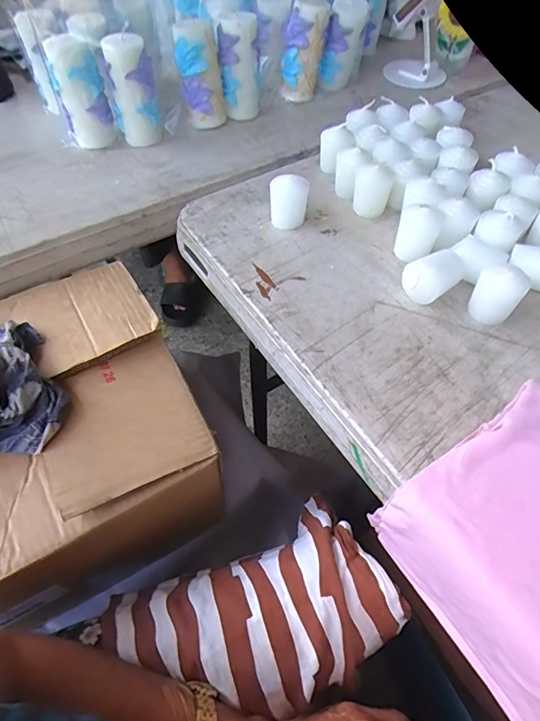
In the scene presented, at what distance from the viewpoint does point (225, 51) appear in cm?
54.4

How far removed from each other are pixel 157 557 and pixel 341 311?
36.2 centimetres

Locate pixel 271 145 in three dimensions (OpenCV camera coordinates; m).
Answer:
(0.002, -0.270, 0.555)

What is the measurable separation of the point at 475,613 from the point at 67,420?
1.095ft

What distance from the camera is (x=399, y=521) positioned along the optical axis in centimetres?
31.4

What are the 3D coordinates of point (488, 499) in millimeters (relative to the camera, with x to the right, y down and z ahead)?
(144, 92, 292)

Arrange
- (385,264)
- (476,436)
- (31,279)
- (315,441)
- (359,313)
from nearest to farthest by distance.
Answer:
1. (476,436)
2. (359,313)
3. (385,264)
4. (31,279)
5. (315,441)

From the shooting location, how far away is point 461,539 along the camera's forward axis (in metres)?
0.281

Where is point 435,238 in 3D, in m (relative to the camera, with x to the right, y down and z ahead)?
(0.155, -0.114, 0.413)

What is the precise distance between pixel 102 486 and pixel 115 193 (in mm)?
340

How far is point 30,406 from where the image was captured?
0.366 meters

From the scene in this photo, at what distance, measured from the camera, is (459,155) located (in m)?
0.466

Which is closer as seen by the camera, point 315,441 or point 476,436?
point 476,436

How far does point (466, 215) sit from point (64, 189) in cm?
43.7

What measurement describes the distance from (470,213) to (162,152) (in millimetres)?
369

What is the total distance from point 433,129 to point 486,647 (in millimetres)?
509

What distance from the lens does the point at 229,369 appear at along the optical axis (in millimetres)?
698

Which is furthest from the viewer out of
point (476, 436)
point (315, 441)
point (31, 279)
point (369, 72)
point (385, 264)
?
point (315, 441)

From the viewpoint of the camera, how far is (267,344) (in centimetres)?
39.4

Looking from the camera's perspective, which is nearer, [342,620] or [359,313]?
[342,620]

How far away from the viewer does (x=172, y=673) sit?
34.1 cm

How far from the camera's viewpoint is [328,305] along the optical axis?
398 mm

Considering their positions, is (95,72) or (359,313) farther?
(95,72)
